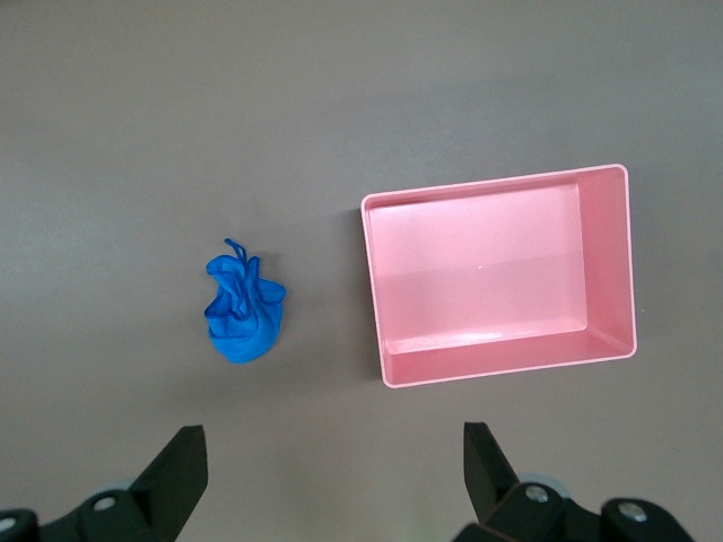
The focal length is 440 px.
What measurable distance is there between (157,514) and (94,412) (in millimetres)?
660

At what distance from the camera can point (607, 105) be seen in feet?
1.959

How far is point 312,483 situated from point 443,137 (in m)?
0.551

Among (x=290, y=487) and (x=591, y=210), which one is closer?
(x=591, y=210)

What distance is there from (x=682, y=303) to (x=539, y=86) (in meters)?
0.379

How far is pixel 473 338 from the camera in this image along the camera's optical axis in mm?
639

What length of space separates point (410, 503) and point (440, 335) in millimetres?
271

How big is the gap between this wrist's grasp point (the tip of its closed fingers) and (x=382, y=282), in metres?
0.469

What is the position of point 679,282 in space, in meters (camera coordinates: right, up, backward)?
(0.459, -0.015, -0.631)

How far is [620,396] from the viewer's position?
2.147 ft

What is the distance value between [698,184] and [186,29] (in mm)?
740

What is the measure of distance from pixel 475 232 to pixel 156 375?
0.512 m

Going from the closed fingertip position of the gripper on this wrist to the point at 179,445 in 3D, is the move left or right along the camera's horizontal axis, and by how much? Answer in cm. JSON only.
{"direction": "left", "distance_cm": 4.6}

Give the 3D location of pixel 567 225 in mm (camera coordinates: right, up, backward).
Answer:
(289, 68, -618)

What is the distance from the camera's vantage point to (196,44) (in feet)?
1.916

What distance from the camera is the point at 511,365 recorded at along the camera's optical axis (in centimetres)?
56.4

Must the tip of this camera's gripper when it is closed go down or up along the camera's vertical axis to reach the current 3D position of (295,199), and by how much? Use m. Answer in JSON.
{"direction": "up", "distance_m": 0.163}

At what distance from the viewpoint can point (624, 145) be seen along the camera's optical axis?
0.604 metres

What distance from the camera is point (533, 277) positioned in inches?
24.72

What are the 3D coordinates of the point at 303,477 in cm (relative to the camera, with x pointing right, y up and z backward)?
(-9.4, -31.5, -67.0)

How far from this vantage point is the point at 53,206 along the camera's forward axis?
2.007 feet

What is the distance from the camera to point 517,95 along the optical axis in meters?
0.595

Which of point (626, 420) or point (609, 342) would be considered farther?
point (626, 420)

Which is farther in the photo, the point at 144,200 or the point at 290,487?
the point at 290,487

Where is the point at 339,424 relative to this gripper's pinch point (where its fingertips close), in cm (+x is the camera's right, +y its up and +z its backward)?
(-2.7, -16.9, -49.5)
